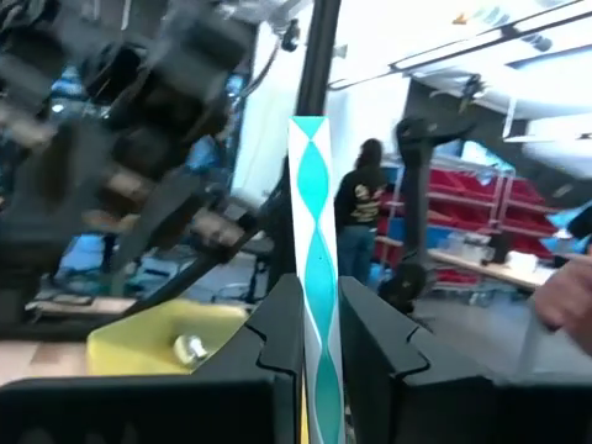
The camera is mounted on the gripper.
Please tell me the depth of the point at (106, 125) as seen from the camera. [mm]
About 235 mm
How much farther than the point at (363, 359) is the point at (530, 230) from the camera? [mm]
About 4731 mm
Give me the depth of the point at (566, 80). [mm]
About 4206 mm
Which is at less depth: the point at (394, 342) or the point at (238, 242)?
The point at (394, 342)
what is distance of the point at (345, 53) to the camera
[mm]
About 4096 mm
Compute the norm of the vector from the point at (106, 125) to the point at (345, 53). [mm]
About 4247 mm
